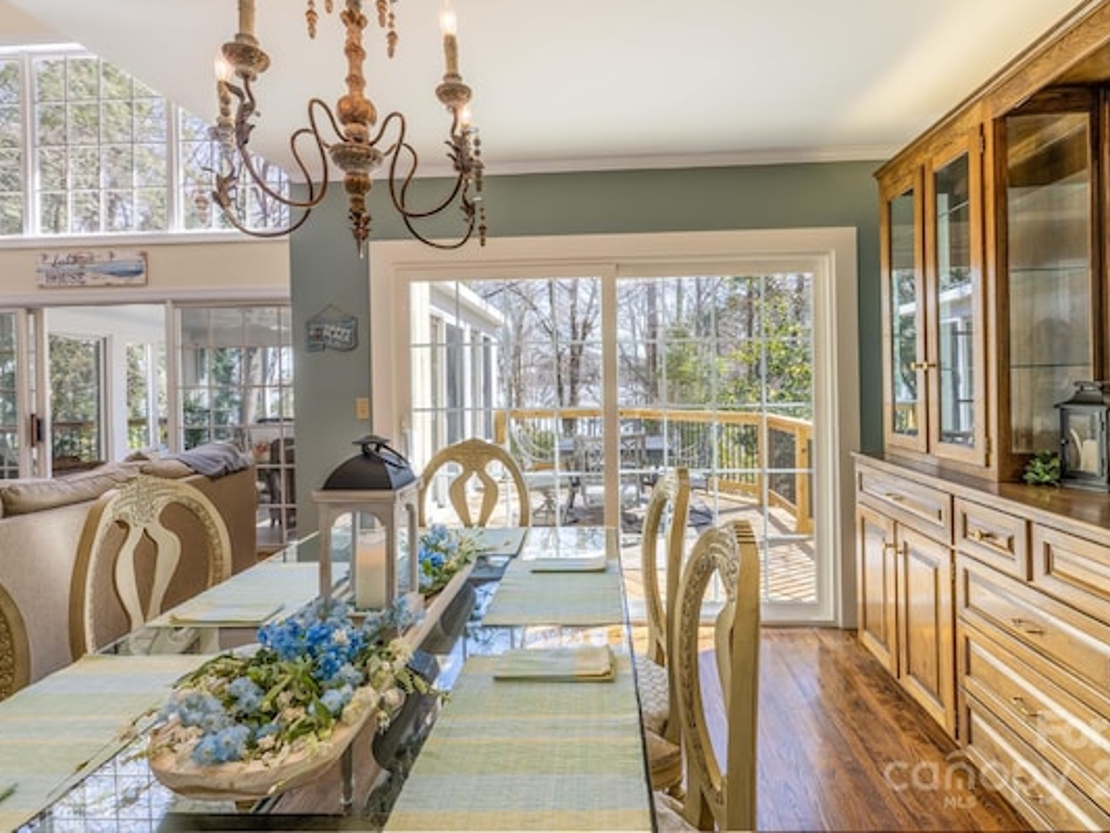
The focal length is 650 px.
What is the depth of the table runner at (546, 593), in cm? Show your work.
Edges: (485, 609), (626, 611)
Actual span ≈ 37.1 cm
Span in the image = √((626 − 485)² + (611 − 609)²) = 141 px
Depth = focal length × actual span / span in the image = 650 × 37.1 / 141 = 171.0 cm
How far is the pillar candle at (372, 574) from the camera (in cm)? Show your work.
Edges: (370, 531), (370, 610)
Actual span ≈ 17.1 cm
Span in the image = 610 − 531 = 79 px
Depth = focal length × actual span / span in the image = 650 × 17.1 / 79 = 140.7 cm
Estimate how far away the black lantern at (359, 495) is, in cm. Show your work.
Edges: (381, 437), (381, 606)
Actual span ≈ 35.1 cm
Span in the image = 606 − 437 = 169 px
Depth = focal length × actual span / span in the image = 650 × 35.1 / 169 = 135.0 cm
